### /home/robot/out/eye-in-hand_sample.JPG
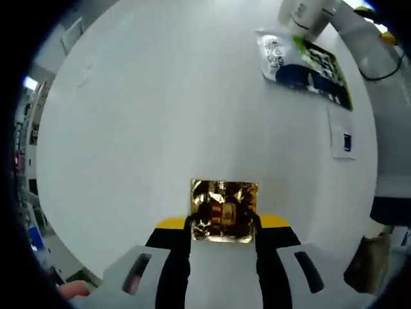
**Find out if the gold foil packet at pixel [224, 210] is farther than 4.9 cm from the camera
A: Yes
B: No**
A

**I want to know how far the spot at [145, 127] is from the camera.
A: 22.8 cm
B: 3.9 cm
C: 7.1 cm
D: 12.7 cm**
D

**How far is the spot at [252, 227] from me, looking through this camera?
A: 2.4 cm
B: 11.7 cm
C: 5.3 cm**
B

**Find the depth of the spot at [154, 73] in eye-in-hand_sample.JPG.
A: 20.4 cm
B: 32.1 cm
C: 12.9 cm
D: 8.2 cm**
C

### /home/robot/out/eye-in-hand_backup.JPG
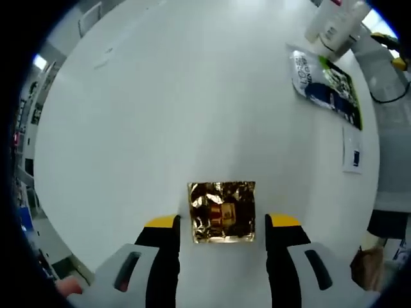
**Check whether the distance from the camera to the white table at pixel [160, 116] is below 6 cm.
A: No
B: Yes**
A

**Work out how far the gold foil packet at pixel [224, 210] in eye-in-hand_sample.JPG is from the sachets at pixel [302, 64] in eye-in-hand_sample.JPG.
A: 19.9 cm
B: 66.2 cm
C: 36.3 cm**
A

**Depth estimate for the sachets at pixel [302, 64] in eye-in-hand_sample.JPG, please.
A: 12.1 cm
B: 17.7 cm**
A

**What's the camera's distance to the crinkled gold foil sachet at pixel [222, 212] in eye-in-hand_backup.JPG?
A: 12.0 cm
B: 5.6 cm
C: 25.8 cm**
A

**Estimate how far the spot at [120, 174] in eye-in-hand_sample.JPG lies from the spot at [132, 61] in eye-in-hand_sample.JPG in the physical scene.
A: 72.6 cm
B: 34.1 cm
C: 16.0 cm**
C

